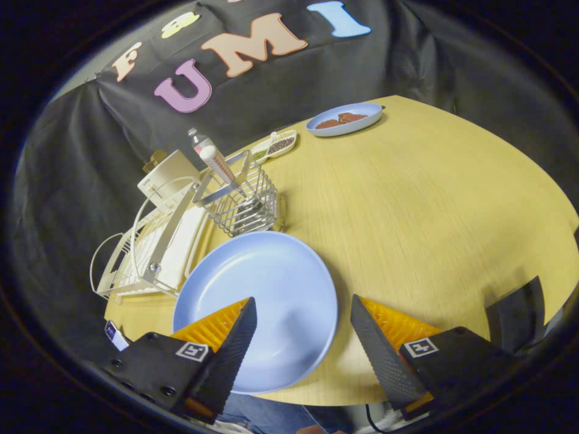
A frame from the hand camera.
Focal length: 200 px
Tell me which of the tabletop at <430, 210> and the surface at <443, 253> is more distant from the lens.

The tabletop at <430, 210> is deeper.

Tell me which of the surface at <373, 264> and the surface at <220, 298> is more distant from the lens.

The surface at <220, 298> is deeper.

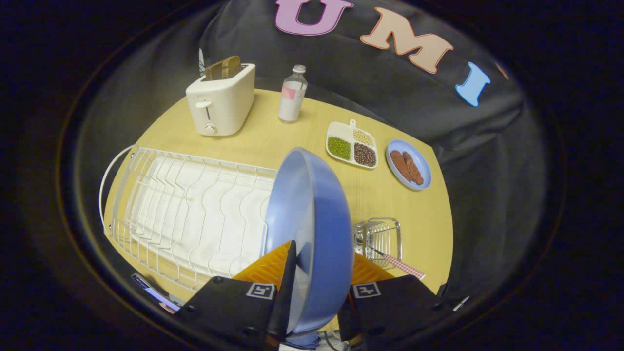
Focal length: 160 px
Tell me which of the surface at <418, 260> and the spoon at <390, 259> is more distant from the lens.

The surface at <418, 260> is deeper.

Tell me which of the blue plate at <317, 234> and the surface at <212, 92> is more distant from the lens.

The surface at <212, 92> is deeper.

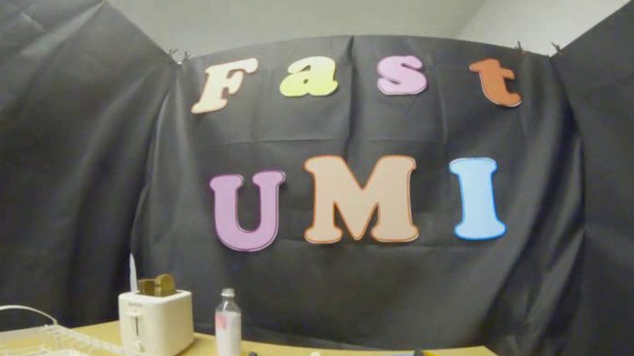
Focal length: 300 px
Tell me which of the surface at <227, 83> and the surface at <150, 277> is more distant from the lens.

The surface at <227, 83> is deeper.

Tell me which of the surface at <213, 347> and the surface at <269, 185> is more distant from the lens.

The surface at <269, 185> is deeper.

